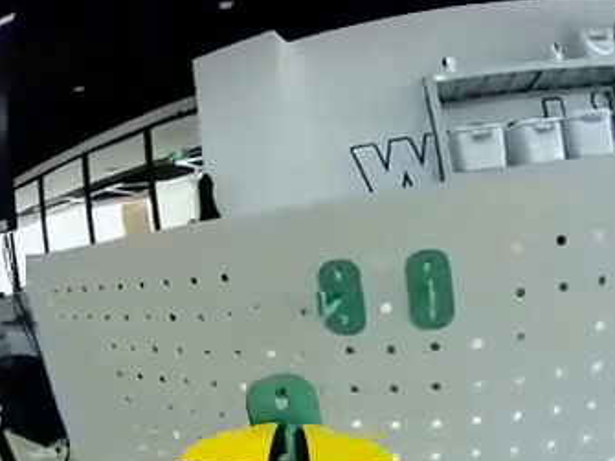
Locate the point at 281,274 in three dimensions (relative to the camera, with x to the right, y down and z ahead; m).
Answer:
(-0.015, 0.027, 0.236)

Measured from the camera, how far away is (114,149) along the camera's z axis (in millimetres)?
4161

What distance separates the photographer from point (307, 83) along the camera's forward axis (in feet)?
8.993

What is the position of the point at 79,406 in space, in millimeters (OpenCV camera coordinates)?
(-237, 185, 327)

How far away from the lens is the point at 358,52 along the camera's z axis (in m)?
2.602

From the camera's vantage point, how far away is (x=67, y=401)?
13.21 inches

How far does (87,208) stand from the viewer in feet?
14.297

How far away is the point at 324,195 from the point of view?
272.1cm

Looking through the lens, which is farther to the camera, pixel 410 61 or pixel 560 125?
pixel 410 61

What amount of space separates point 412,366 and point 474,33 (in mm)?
2827

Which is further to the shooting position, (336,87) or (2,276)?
(2,276)

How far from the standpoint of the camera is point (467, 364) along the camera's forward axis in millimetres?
201

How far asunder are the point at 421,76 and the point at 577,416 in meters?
2.674

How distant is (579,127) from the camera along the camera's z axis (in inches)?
68.48

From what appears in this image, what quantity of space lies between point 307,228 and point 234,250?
2.05 inches

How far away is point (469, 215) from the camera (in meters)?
0.197

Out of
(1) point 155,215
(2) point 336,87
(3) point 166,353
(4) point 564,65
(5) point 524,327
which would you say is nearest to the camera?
(5) point 524,327

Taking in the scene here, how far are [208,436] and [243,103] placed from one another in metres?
2.743

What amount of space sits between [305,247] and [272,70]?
273.8cm

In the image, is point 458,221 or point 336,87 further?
point 336,87

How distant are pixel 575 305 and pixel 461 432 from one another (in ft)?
0.334

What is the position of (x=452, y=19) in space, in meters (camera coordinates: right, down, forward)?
(1.063, -1.523, 2.373)

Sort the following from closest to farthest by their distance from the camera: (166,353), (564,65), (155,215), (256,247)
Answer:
(256,247), (166,353), (564,65), (155,215)
